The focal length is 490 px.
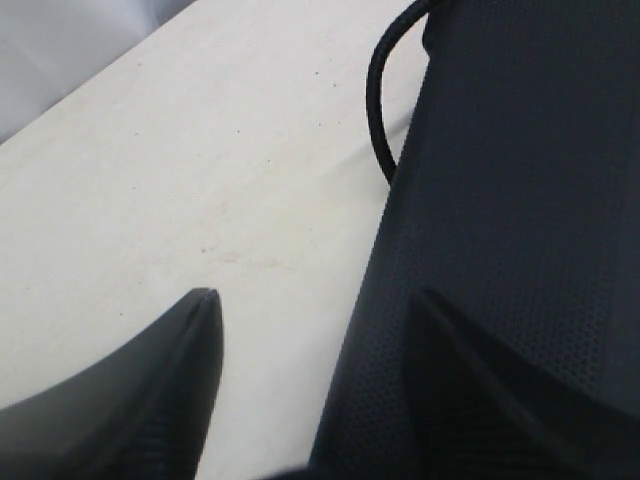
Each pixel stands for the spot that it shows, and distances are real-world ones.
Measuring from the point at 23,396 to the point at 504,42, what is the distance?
229 mm

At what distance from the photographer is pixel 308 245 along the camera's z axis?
206 mm

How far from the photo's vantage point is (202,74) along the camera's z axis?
264 mm

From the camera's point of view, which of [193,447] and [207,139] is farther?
[207,139]

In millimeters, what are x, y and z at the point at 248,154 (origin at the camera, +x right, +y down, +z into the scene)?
(-33, -30, 234)

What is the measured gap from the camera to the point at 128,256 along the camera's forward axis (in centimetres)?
22.6

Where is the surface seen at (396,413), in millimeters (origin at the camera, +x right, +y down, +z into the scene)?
(17, 41, 105)

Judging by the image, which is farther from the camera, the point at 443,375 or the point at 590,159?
the point at 590,159

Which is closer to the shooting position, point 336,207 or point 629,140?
point 629,140

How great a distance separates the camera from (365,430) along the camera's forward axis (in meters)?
0.104

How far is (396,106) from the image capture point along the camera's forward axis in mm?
224

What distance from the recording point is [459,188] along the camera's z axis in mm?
130

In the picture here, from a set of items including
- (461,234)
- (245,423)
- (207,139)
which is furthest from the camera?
(207,139)

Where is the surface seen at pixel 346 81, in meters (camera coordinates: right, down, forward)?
(0.014, -0.066, 0.237)

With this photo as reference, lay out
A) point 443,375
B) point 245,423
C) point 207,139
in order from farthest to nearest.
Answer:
point 207,139
point 245,423
point 443,375

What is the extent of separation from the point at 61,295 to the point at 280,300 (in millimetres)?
105

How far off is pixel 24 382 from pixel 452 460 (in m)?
0.196

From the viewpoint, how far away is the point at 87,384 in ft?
0.239

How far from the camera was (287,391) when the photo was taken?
0.183m

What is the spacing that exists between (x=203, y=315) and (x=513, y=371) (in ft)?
0.193

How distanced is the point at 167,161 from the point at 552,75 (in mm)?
176

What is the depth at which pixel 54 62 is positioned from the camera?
0.293 metres

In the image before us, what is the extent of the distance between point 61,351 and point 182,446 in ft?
0.493
